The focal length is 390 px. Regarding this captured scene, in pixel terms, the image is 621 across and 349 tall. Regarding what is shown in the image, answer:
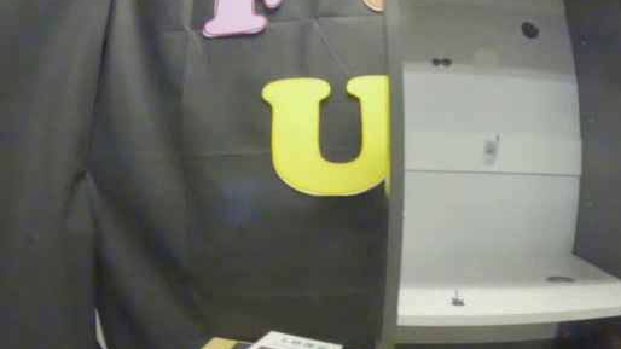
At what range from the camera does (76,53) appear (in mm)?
985

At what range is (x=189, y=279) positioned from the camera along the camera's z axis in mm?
948

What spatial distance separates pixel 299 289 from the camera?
2.930 feet

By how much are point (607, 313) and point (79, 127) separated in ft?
4.21

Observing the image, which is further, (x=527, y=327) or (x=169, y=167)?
(x=169, y=167)

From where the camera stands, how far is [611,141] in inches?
17.04

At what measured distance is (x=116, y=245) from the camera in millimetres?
950

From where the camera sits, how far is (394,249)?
37.9 cm

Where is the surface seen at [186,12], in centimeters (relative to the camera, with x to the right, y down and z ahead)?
(-34.9, -53.1, 98.1)

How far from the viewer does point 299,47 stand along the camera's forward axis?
0.91m

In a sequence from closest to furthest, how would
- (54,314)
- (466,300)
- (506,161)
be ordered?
(466,300) → (506,161) → (54,314)

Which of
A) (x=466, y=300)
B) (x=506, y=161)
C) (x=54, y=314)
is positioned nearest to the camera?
(x=466, y=300)

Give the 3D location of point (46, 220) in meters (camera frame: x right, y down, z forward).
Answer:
(-0.730, 0.129, 0.885)

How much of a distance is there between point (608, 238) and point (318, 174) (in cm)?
61.9

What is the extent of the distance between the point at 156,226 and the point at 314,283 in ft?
1.47

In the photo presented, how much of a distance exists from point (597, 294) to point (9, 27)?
4.920ft

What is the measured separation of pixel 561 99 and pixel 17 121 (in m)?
1.27

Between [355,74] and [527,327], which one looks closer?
[527,327]

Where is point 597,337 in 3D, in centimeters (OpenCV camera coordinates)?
(45.2, 27.6, 43.0)

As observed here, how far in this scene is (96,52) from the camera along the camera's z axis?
103.5 cm

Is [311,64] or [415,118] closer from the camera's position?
[415,118]

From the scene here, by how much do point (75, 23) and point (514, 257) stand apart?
4.480ft

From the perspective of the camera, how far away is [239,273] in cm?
92.2
